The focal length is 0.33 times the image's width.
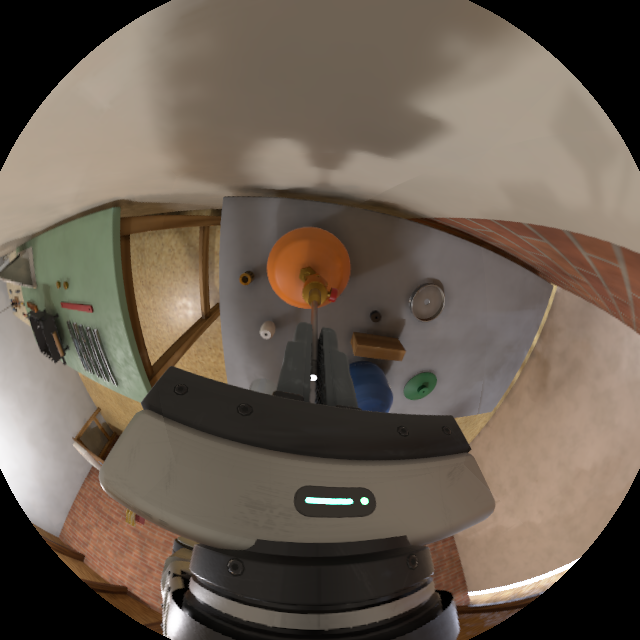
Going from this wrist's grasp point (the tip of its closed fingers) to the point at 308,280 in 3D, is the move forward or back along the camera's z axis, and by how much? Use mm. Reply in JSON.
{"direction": "forward", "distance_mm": 101}

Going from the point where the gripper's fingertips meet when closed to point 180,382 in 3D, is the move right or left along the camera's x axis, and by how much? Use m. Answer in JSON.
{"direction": "left", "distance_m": 0.039}

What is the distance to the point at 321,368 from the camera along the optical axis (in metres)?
0.113

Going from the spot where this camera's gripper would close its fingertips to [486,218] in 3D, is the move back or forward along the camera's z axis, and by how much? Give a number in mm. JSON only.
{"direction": "forward", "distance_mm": 67}

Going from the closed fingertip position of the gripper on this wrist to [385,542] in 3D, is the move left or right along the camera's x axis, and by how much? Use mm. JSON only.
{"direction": "right", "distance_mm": 17}

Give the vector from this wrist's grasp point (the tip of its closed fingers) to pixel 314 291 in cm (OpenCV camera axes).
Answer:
(-0.2, -4.3, 7.9)

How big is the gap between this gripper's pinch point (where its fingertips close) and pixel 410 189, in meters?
0.232

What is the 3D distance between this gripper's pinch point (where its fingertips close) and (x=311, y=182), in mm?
275

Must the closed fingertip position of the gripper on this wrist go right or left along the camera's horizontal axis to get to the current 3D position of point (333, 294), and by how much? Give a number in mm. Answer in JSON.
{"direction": "right", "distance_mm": 20}

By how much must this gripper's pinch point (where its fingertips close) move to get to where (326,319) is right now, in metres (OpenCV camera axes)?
(0.019, -0.013, 0.332)

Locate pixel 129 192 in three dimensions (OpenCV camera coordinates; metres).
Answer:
(-0.388, -0.260, 0.251)

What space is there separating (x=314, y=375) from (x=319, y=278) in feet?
0.549

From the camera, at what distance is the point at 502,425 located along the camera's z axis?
65.33 inches

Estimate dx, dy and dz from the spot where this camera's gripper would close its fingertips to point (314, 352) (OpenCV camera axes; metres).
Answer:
(0.001, 0.008, -0.023)

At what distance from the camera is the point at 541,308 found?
0.480 meters

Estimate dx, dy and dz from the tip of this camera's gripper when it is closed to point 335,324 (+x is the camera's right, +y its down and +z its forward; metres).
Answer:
(0.040, -0.002, 0.338)

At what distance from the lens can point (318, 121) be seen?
97 mm

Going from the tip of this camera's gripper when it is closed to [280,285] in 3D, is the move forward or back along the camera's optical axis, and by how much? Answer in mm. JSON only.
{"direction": "forward", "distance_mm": 168}
